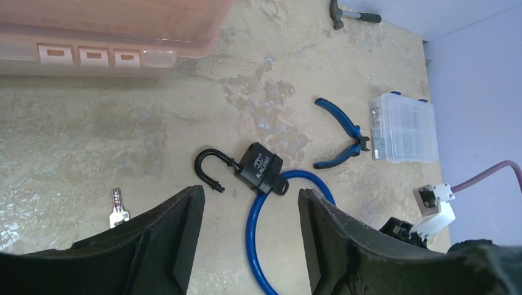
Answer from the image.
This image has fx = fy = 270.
<question>If you slide a card upward over the picture from the bottom, which of the key at (114, 216) or the small black padlock at (258, 168) disappears sooner?
(A) the small black padlock (B) the key</question>
<answer>(B) the key</answer>
<question>Starting your eye at the small black padlock at (258, 168) in the image and moving it to the key at (114, 216), does your gaze move left or right?
(A) left (B) right</question>
<answer>(A) left</answer>
<question>After rotating the frame by 180°, which direction from the small black padlock at (258, 168), right or left, would you look to find the key at (114, 216)?
(A) right (B) left</question>
<answer>(A) right</answer>
<question>Taking image rows numbered from the bottom, is the row of the key at (114, 216) minus the row of the small black padlock at (258, 168) negative or positive?
(A) negative (B) positive</question>
<answer>(A) negative</answer>
